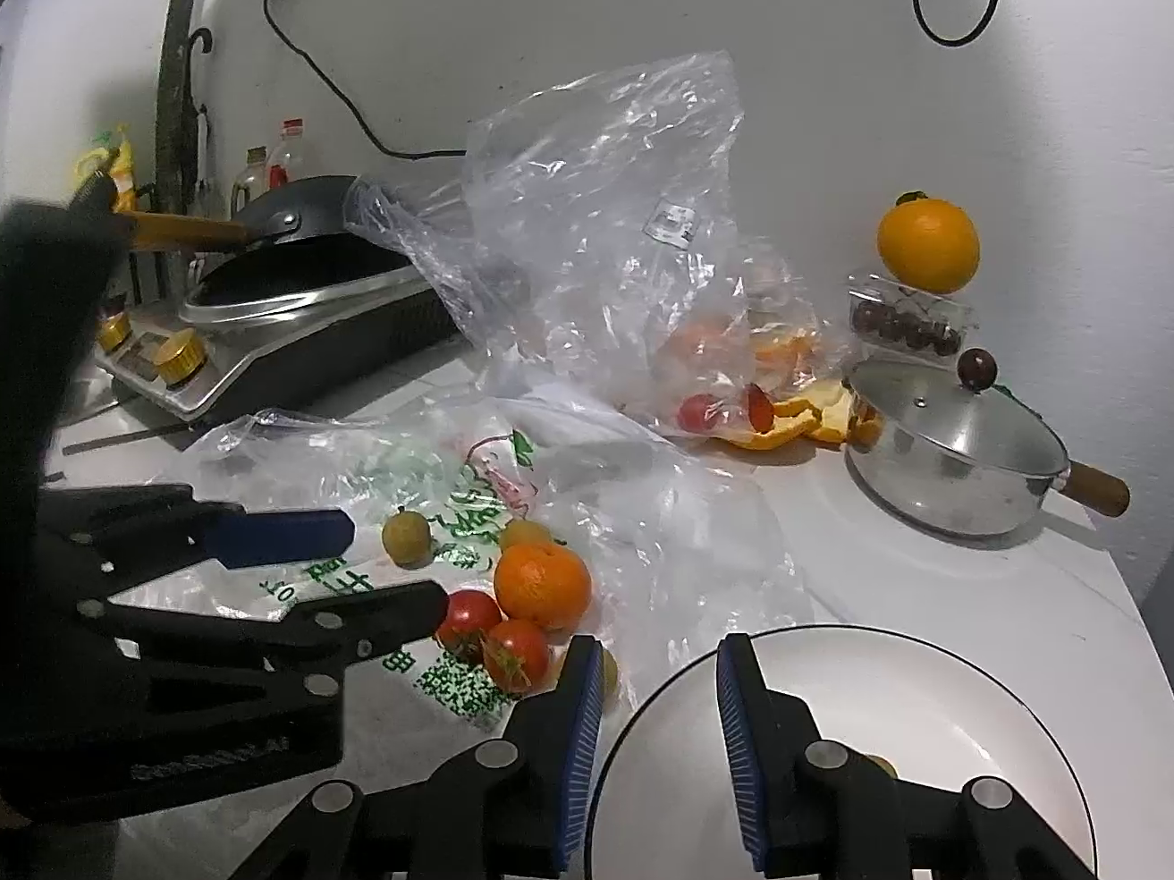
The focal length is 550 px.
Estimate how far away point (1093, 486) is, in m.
0.29
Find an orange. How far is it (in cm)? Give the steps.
Position in the image: (540, 580)
Edges: (494, 586), (591, 586)
Size in pixels = 591 - 494 = 97 px
True size ≈ 3.9 cm
Depth = focal length × true size / size in pixels = 550 × 3.9 / 97 = 22.1 cm
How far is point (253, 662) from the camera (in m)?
0.09
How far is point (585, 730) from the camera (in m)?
0.09
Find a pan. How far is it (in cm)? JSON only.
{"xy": [942, 447], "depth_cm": 28.7}
